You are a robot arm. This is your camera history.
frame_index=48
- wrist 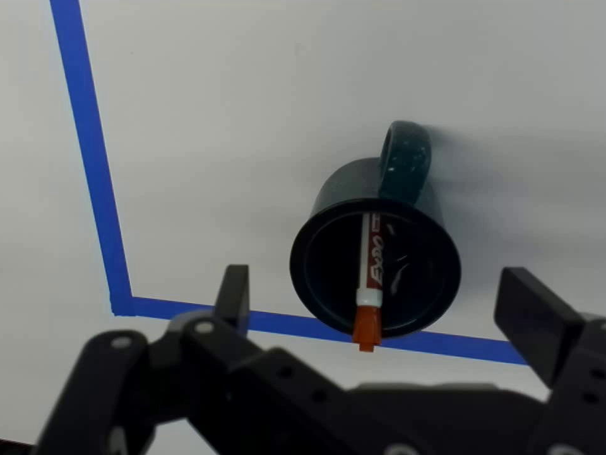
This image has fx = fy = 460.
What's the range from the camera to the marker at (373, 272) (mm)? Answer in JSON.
{"estimate_mm": 306}

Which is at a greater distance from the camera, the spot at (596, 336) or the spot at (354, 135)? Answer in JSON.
{"estimate": "spot at (354, 135)"}

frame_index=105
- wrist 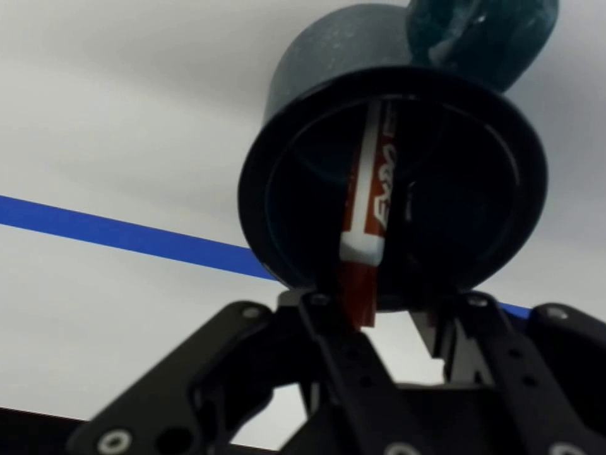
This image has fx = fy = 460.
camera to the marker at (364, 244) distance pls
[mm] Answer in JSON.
{"estimate_mm": 177}

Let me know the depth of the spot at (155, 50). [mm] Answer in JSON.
{"estimate_mm": 215}

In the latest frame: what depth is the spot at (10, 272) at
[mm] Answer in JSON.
{"estimate_mm": 312}

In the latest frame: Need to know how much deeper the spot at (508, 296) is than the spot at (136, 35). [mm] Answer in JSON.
{"estimate_mm": 108}

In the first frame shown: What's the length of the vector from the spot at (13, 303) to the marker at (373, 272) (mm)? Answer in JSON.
{"estimate_mm": 399}

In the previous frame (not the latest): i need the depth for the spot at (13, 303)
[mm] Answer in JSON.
{"estimate_mm": 482}

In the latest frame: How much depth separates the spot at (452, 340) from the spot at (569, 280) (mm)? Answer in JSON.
{"estimate_mm": 181}

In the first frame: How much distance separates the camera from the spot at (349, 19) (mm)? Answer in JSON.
{"estimate_mm": 306}

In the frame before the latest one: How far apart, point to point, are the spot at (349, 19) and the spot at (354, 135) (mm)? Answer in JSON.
{"estimate_mm": 78}

